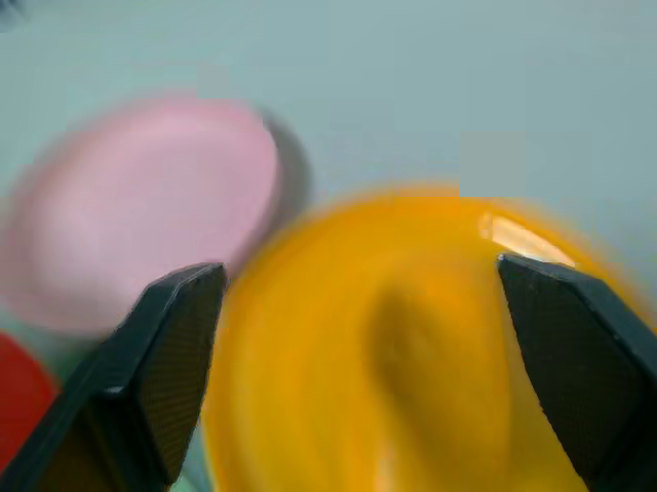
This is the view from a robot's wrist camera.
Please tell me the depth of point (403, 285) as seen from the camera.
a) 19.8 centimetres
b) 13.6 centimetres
a
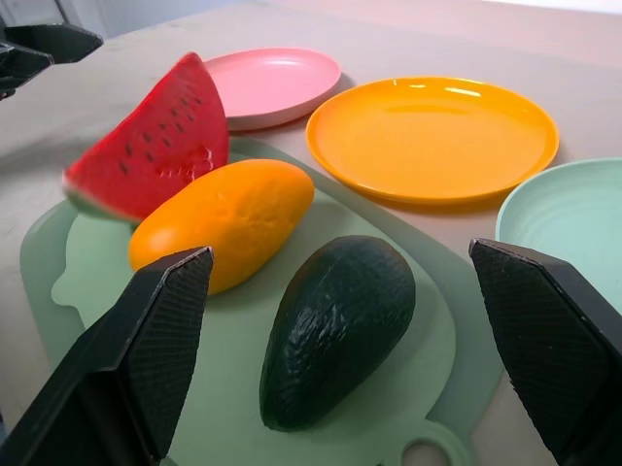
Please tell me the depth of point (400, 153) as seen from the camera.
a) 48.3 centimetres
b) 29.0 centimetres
b
